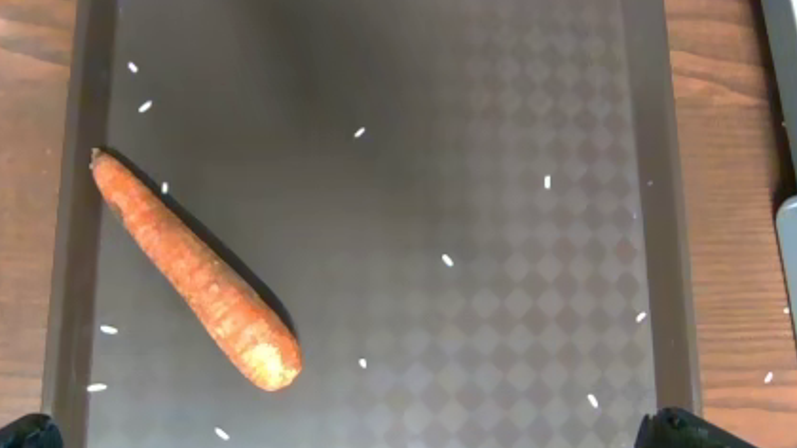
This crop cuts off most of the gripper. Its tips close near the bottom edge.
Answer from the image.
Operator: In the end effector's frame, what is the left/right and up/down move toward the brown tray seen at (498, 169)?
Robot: It's 77 mm to the right and 40 mm down in the gripper's frame.
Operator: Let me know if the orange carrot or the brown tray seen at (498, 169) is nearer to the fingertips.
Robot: The orange carrot is nearer.
